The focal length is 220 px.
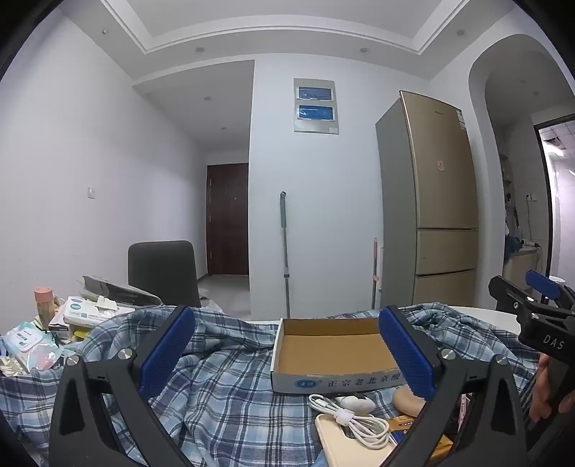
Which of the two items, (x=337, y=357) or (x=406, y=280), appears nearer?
(x=337, y=357)

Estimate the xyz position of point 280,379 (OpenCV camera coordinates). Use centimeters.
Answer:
(-0.9, 18.2, 25.4)

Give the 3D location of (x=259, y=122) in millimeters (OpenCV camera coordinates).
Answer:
(-205, -878, 1437)

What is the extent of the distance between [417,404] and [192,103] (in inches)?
116.68

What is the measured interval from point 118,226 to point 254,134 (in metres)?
1.457

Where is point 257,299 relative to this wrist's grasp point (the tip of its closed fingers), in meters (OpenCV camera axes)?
(-0.209, 0.363, 1.375)

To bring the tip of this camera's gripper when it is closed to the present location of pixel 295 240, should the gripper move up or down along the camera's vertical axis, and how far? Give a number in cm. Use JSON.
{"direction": "up", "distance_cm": 5.2}

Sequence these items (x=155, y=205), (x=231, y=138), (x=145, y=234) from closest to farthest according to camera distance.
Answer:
(x=145, y=234)
(x=155, y=205)
(x=231, y=138)

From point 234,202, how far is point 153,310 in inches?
154.94

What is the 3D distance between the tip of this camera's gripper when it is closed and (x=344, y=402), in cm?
17.5

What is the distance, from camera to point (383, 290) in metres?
1.476

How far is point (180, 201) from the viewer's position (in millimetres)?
2969

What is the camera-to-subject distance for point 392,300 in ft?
4.336

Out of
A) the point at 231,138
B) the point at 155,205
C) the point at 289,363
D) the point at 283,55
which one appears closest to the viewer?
the point at 289,363

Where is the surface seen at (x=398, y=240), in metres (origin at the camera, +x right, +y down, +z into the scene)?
(0.691, -0.014, 1.254)

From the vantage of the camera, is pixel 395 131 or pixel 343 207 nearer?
pixel 395 131

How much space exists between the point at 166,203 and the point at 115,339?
275.9 cm

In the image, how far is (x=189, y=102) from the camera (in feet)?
6.681

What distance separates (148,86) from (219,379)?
251.7 centimetres

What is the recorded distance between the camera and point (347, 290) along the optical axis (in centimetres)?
151.1

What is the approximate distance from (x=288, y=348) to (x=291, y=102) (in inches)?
64.30

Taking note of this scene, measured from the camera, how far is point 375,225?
149.5 centimetres

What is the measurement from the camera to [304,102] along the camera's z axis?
1423 mm

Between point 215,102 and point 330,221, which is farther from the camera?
point 215,102

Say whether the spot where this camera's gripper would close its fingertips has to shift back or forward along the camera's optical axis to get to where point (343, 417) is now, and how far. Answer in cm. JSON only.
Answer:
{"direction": "forward", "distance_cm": 4.8}

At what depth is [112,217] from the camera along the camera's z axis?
1492 millimetres

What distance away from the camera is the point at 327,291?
59.41 inches
